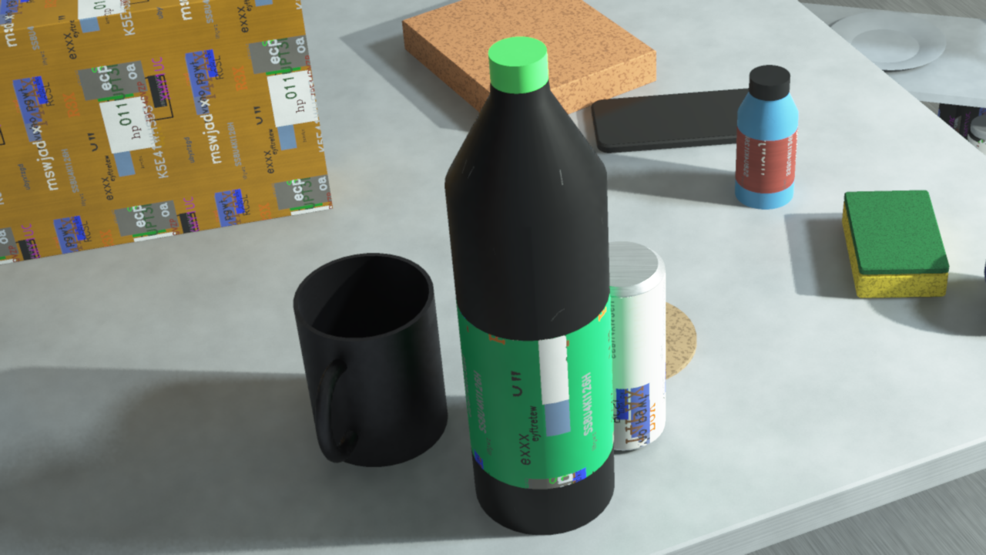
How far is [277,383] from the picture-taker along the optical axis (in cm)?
108.6

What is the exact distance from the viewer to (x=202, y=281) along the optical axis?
118.3 cm

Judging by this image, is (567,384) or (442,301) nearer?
(567,384)

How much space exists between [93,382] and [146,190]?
17.4cm

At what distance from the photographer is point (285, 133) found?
3.927ft

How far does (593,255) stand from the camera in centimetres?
84.9

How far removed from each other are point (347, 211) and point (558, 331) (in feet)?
1.365

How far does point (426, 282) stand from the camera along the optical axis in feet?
3.270

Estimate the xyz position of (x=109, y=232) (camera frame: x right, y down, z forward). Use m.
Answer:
(-0.296, -0.035, 1.218)

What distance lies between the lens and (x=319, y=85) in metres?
1.399

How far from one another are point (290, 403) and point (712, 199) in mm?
373

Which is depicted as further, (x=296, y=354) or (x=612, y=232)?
(x=612, y=232)

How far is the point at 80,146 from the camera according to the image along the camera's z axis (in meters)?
1.168

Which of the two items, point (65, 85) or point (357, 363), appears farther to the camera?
point (65, 85)

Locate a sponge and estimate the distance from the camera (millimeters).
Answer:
[894,244], 1118 millimeters

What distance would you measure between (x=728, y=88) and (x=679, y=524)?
50.8 cm

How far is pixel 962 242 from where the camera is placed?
116.0cm

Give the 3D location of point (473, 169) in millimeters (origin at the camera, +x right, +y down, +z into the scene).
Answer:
(-10, -57, 824)
